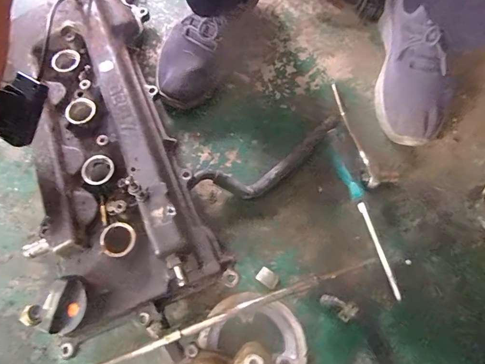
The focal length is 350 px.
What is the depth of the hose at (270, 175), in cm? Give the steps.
Edges: (186, 185), (338, 123)
Real size across the view ≈ 22.6 cm
Size in pixels = √((338 − 186)² + (185 − 123)²) = 164 px
Depth = focal length × real size ÷ size in pixels = 350 × 22.6 ÷ 164 = 48.2 cm
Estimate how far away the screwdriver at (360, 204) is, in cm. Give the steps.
Edges: (333, 127), (397, 300)
Real size across the view ≈ 24.2 cm
Size in pixels = √((397 − 333)² + (300 − 127)²) = 184 px
Depth = focal length × real size ÷ size in pixels = 350 × 24.2 ÷ 184 = 46.0 cm
